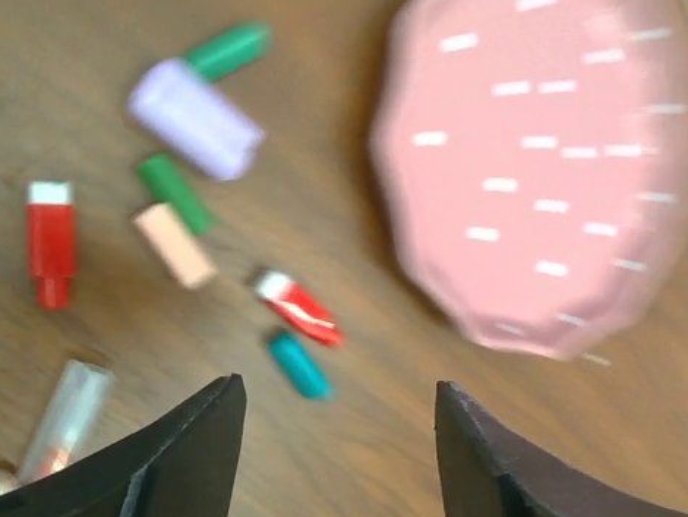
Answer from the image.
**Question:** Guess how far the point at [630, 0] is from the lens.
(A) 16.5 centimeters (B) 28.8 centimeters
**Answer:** (B)

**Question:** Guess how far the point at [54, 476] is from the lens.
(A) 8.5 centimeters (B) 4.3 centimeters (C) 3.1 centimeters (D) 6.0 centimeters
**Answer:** (A)

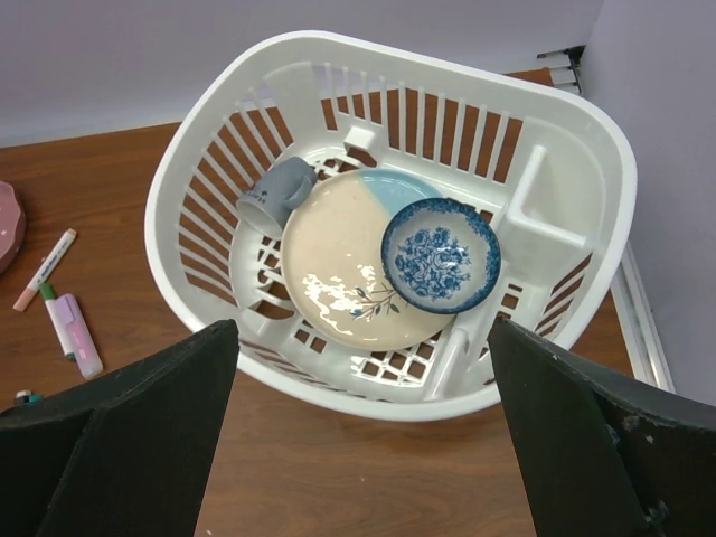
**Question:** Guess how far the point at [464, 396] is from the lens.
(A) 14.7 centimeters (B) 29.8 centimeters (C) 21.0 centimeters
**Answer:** (B)

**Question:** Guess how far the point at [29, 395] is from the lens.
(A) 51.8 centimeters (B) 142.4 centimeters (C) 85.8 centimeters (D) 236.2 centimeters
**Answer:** (A)

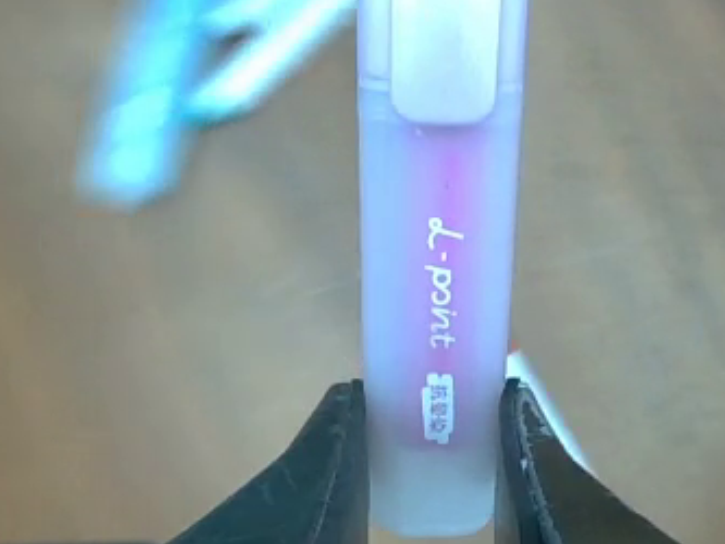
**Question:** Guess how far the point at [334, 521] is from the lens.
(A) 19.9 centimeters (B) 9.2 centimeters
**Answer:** (B)

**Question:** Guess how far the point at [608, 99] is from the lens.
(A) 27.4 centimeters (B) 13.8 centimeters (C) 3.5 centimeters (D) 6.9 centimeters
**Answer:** (A)

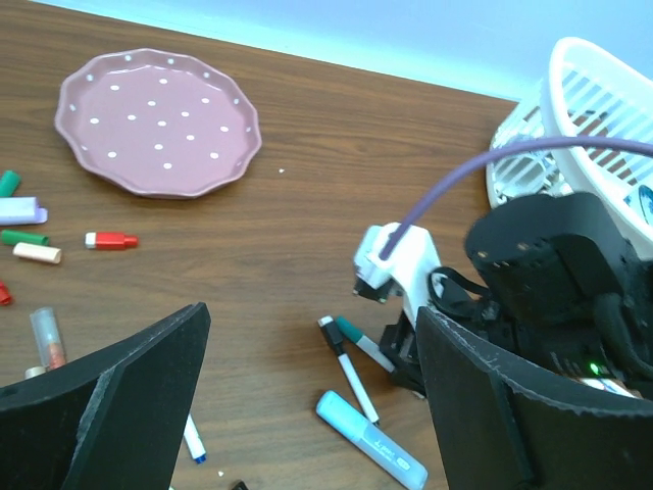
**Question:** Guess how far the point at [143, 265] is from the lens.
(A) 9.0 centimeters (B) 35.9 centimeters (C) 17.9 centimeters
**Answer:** (B)

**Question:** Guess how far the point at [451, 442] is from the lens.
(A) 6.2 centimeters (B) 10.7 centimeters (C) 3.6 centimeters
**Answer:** (B)

